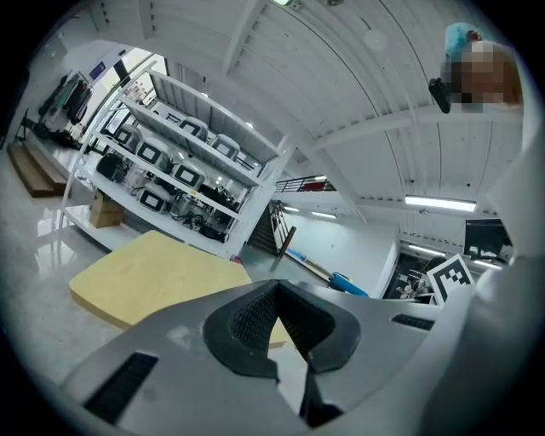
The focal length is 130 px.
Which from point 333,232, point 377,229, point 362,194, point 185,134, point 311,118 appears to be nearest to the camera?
point 185,134

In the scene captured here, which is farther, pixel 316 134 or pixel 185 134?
pixel 316 134

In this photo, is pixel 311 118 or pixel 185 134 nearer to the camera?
pixel 185 134

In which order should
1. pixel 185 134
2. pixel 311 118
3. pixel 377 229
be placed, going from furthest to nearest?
pixel 377 229, pixel 311 118, pixel 185 134

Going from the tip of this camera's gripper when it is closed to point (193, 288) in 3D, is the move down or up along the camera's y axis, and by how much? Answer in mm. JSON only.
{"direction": "down", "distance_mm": 189}

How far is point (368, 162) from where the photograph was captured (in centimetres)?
197.5

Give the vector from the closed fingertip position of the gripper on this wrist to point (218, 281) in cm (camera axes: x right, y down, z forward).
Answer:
(-25.7, 22.1, 38.8)

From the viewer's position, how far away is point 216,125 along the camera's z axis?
1324 millimetres

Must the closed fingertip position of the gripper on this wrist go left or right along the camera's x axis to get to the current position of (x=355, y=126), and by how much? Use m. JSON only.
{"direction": "right", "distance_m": 1.124}

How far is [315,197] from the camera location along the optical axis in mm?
4611

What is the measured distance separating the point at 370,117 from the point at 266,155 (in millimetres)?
1529

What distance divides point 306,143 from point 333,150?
576 mm

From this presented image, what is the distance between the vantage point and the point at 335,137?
173.8cm

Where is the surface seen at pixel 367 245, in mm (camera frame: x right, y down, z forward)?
(2853, 856, 3476)

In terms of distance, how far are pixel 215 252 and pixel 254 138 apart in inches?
51.63

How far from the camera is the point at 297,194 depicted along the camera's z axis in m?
5.445

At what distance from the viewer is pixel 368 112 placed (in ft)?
3.850

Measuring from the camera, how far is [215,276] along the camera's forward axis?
52.7 cm

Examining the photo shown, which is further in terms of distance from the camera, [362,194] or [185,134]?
[362,194]

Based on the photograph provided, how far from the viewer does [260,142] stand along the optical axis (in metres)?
1.346

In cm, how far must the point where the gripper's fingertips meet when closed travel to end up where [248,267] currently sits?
275.3

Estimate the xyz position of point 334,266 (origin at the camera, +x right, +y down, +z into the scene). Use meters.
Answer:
(1.969, 1.620, 3.983)

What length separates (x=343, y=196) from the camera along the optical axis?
2971 mm

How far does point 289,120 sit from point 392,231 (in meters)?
4.026

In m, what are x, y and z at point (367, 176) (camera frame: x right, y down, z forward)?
(1.929, -0.879, 2.310)

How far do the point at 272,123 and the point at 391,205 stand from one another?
3.111m

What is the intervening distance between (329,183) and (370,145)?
3077 mm
